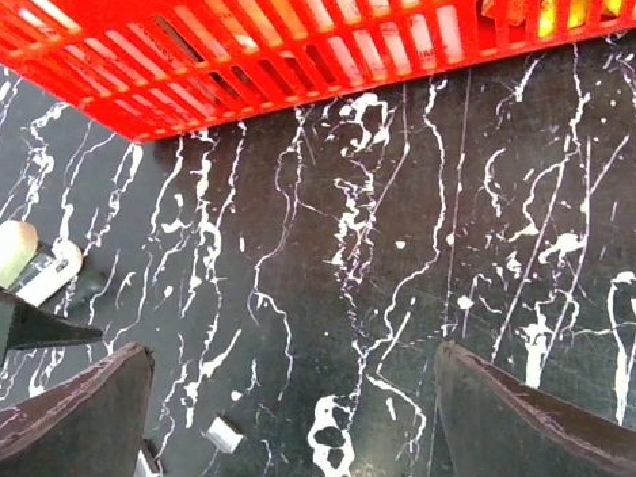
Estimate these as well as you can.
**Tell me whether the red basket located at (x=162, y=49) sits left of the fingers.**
Yes

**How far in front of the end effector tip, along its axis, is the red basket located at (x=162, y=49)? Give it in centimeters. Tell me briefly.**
The red basket located at (x=162, y=49) is 22 centimetres ahead.

